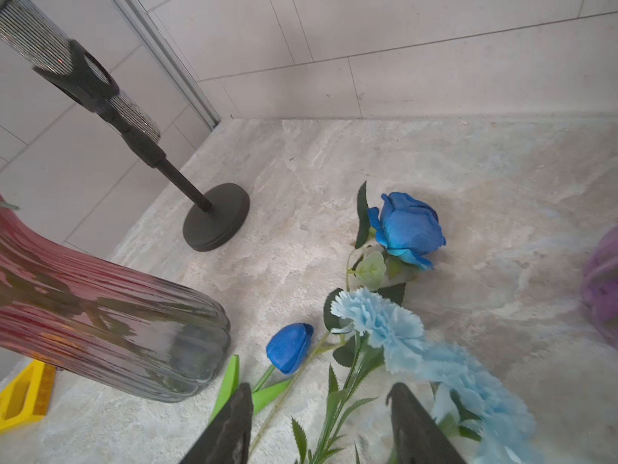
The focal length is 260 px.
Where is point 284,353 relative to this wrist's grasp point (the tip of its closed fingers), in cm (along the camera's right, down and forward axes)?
(-2.7, 4.7, 13.6)

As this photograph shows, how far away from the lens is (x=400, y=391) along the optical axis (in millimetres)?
84

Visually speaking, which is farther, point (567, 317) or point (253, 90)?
point (253, 90)

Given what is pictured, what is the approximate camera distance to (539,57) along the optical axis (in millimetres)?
252

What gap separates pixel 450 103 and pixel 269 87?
313 mm

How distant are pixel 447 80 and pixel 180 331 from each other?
396 mm

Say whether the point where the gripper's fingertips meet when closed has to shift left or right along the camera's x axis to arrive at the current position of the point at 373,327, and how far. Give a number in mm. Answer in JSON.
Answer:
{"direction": "right", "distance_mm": 38}

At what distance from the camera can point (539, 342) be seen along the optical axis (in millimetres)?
177

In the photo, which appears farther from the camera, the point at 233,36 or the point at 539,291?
the point at 233,36

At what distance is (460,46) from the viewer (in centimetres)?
28.2

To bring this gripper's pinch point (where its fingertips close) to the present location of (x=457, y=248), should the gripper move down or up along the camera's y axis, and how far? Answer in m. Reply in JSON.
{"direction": "up", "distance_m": 0.039}

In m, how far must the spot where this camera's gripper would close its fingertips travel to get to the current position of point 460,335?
0.162

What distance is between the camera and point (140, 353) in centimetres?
22.8

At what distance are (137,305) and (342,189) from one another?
9.93 inches

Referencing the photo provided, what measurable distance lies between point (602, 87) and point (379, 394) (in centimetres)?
34.2

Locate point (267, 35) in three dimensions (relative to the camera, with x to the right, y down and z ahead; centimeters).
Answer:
(-6.1, -27.7, 41.0)

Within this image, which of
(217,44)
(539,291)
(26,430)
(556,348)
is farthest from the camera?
(217,44)

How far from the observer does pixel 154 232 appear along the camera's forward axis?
49.6 cm

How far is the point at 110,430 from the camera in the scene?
0.303 metres

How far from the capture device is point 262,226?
0.381m

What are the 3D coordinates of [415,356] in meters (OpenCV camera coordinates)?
(0.067, 0.074, 0.158)

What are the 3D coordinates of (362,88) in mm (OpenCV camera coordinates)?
(79, -196, 387)

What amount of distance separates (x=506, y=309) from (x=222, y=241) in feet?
1.144

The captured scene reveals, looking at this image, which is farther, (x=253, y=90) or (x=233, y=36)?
(x=253, y=90)

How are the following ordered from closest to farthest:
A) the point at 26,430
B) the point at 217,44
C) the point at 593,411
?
the point at 593,411 < the point at 26,430 < the point at 217,44

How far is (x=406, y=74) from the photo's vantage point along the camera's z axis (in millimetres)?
336

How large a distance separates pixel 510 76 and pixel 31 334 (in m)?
0.476
